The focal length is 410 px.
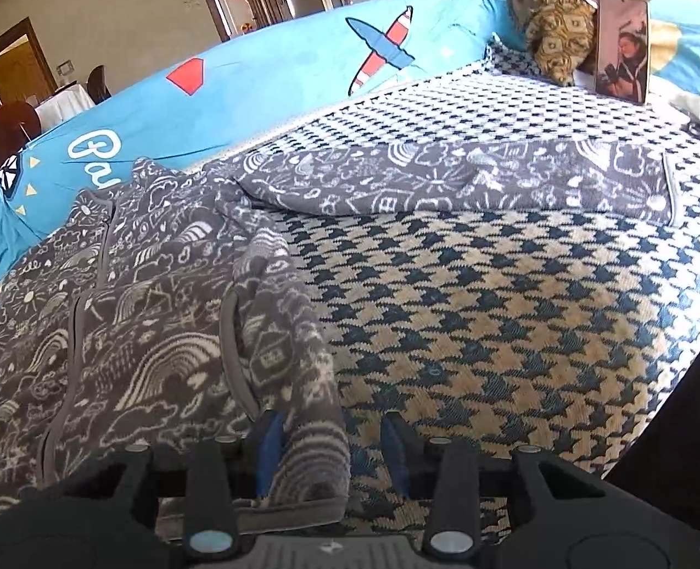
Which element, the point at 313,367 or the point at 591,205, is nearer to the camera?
the point at 313,367

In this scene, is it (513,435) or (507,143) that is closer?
(513,435)

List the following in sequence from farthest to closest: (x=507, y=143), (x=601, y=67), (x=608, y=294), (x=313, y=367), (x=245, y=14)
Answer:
(x=245, y=14) → (x=601, y=67) → (x=507, y=143) → (x=608, y=294) → (x=313, y=367)

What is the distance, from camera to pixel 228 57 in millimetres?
543

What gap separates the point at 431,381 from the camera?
0.190m

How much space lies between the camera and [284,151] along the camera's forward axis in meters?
0.501

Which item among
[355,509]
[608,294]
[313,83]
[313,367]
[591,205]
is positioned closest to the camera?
[355,509]

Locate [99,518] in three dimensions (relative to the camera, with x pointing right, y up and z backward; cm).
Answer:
(-4.2, -3.8, -5.0)

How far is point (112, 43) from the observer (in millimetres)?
3099

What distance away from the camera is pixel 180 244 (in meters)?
0.339

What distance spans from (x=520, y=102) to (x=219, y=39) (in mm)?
4202

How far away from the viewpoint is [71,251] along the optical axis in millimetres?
438

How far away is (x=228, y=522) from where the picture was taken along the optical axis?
0.185ft

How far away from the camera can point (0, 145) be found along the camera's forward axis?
122.5 cm

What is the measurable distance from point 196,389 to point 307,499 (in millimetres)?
100

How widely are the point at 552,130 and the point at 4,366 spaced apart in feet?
1.975

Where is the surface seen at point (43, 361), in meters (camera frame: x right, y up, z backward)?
(-0.262, -0.059, -0.274)

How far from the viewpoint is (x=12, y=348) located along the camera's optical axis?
31.4 cm

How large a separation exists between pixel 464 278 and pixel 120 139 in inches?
21.50

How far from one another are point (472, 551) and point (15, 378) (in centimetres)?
38.2

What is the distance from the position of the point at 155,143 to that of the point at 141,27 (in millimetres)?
3983

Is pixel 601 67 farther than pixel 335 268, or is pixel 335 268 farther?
pixel 601 67

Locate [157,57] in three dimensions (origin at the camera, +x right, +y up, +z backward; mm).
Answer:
(-1894, 2364, -3360)
